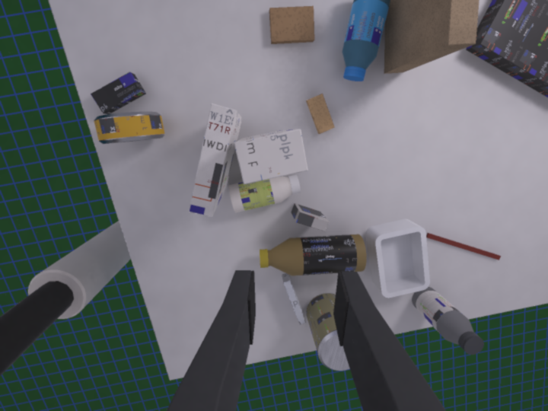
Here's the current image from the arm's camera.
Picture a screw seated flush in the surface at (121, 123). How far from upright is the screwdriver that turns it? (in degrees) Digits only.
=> 7
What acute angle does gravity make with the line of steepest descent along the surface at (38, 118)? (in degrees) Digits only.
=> 90
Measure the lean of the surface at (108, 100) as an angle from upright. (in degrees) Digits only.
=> 90
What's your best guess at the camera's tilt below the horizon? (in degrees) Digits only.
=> 76
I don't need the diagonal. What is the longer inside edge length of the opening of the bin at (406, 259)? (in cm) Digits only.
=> 10
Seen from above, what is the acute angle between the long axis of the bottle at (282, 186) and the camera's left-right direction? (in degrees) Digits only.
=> 12
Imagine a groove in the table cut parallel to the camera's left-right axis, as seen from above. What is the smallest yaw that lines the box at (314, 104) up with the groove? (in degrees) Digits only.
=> 67
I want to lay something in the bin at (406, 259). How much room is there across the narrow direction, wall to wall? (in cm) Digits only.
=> 7
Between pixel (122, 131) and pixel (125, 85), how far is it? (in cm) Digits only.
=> 9
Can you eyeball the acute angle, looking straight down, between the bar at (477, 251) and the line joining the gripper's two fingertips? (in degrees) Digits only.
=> 18
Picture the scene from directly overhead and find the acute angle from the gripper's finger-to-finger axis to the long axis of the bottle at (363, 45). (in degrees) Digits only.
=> 79
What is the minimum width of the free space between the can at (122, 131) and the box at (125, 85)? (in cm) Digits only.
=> 1
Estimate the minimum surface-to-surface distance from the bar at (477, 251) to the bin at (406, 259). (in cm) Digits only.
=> 2
